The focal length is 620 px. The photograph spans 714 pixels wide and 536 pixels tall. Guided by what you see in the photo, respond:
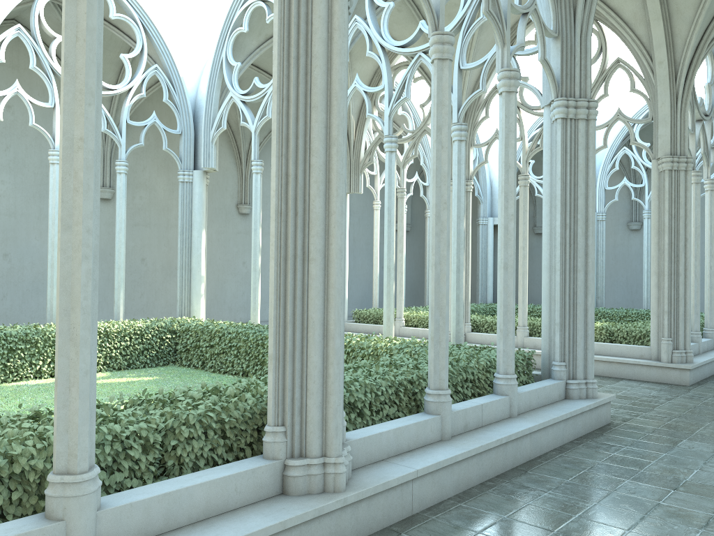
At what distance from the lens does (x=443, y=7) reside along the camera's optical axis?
5760 mm

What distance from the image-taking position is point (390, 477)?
4.53 metres

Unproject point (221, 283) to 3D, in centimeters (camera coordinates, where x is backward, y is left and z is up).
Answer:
(-1910, 419, -46)

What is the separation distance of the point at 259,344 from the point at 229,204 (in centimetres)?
994

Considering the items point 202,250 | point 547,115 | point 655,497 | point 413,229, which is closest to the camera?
point 655,497

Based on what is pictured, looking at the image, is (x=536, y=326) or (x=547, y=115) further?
(x=536, y=326)

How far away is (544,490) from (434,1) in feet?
14.8

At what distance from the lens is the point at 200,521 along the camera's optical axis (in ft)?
12.0

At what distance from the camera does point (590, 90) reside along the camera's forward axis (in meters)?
7.77

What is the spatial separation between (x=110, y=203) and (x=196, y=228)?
4546 mm

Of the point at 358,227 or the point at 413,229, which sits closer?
the point at 358,227

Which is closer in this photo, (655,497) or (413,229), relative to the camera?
(655,497)

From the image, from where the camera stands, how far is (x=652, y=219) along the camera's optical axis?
11.5 metres

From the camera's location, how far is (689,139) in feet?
40.5

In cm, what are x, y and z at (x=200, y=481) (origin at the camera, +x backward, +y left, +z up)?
(-368, 93, -127)

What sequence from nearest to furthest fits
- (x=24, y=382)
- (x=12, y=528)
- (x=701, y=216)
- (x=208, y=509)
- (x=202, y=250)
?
1. (x=12, y=528)
2. (x=208, y=509)
3. (x=24, y=382)
4. (x=202, y=250)
5. (x=701, y=216)

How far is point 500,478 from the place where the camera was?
222 inches

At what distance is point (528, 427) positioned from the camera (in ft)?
20.0

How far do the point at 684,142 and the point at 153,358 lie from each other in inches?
415

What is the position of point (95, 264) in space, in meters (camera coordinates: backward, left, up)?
(-3.25, 1.38, 0.02)

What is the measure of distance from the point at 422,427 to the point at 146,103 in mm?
14764

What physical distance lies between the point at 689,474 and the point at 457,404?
2.25 metres

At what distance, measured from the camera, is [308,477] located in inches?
164
